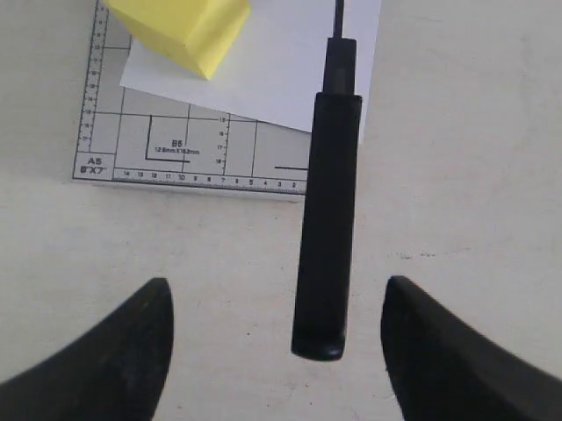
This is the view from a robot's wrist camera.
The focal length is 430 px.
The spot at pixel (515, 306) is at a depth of 12 inches.
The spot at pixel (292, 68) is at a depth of 12 inches.
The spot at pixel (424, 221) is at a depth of 13 inches.
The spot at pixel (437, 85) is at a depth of 13 inches.
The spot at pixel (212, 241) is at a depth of 13 inches.
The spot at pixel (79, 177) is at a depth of 13 inches.
